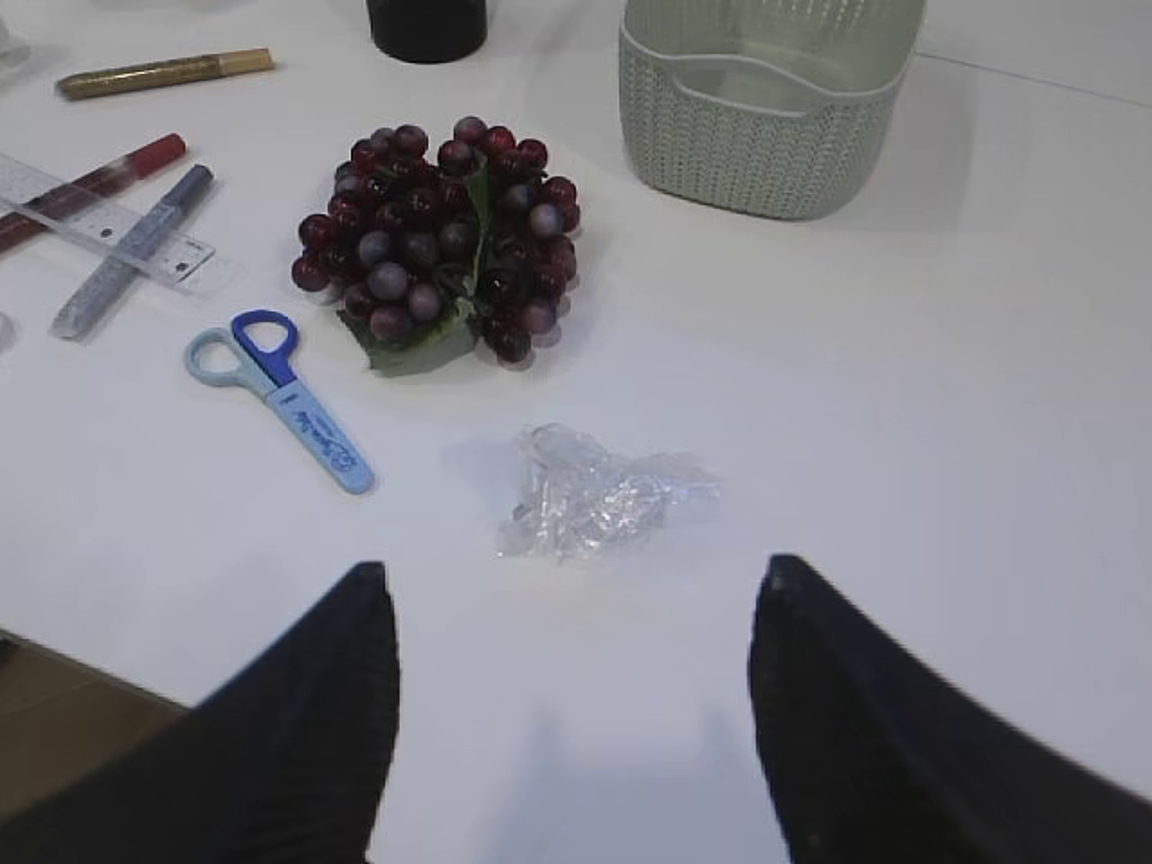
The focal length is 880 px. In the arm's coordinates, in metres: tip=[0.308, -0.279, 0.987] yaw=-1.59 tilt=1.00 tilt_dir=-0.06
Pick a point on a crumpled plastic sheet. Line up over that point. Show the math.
Crumpled plastic sheet: at (594, 490)
Spot straight below the gripper: (520, 819)
Offset right in the image ≈ 0.029 m
Offset up in the image ≈ 0.131 m
Image right, in the arm's axes = (cos(yaw), sin(yaw)) = (cos(-1.59), sin(-1.59)) = (-0.019, -1.000)
Image up, in the arm's axes = (-sin(yaw), cos(yaw)) = (1.000, -0.019)
Move = offset right × image right + offset up × image up = 0.029 × (-0.019, -1.000) + 0.131 × (1.000, -0.019) = (0.130, -0.031) m
Target = tip + move = (0.308, -0.279) + (0.130, -0.031) = (0.438, -0.310) m
Length of the move = √(0.130² + (-0.031)²) = 0.134 m
Lined up already (within 0.02 m)? 0.134 ≥ 0.02, so no
